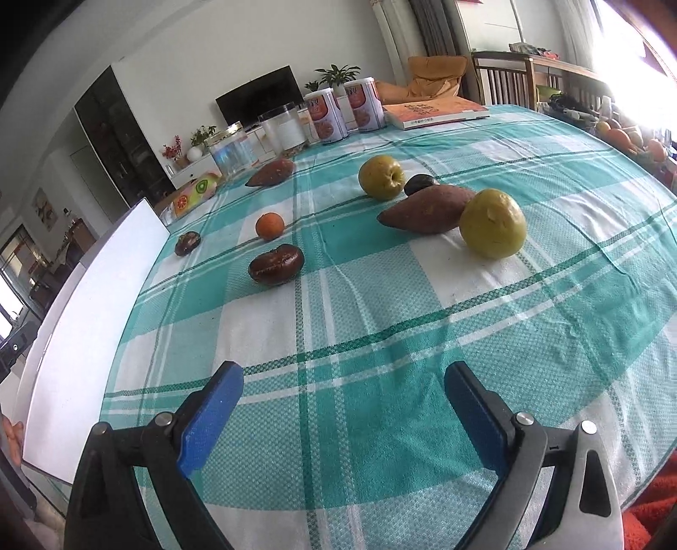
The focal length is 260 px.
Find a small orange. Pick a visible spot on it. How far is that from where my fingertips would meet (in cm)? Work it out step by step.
Where the fingertips would meet: at (344, 362), depth ≈ 12.9 cm
Small orange: at (271, 224), depth ≈ 26.9 cm
Ahead = object depth - fingertip depth = 26.9 - 12.9 = 14.0 cm
Right of the fingertips ≈ -7.8 cm
Down from the fingertips ≈ -10.9 cm
Distance = √(ahead² + right² + down²) = √(14.0² + (-7.8)² + (-10.9)²) = 19.4 cm
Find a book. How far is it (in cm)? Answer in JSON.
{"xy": [445, 109], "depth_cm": 41.4}
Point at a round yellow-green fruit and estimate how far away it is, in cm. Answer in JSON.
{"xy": [492, 224], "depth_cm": 14.6}
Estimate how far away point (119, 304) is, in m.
0.270
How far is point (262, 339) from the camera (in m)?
0.187
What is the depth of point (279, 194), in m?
0.369
